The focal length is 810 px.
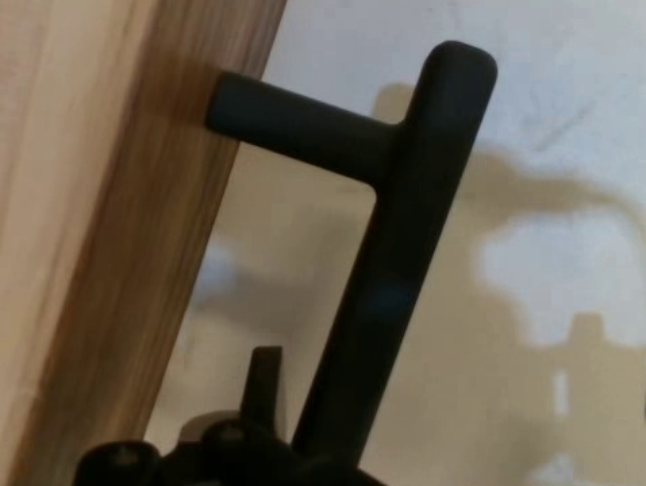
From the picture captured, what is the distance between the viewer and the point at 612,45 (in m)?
0.23

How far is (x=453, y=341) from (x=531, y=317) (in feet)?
0.08

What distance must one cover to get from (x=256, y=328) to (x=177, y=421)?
38mm

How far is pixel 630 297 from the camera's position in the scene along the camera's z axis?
0.773ft

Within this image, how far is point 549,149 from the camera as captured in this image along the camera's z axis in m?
0.23

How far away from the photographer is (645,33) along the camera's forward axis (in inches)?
8.98

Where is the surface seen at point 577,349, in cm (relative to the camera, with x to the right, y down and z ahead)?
(7.3, 3.1, 23.8)

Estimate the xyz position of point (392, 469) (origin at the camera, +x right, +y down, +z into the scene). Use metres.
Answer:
(0.021, 0.067, 0.247)

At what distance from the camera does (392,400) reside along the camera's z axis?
0.24 metres

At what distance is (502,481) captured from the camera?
0.24 m

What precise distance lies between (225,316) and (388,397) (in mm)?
55

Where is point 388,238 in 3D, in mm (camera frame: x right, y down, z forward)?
(13, -1, 165)

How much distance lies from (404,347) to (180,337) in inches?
2.66

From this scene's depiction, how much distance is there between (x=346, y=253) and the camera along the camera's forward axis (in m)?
0.24

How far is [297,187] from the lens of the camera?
24.1cm

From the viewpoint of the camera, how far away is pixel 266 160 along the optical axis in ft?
0.79

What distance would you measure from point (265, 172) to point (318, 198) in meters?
0.02

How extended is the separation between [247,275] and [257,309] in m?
0.01
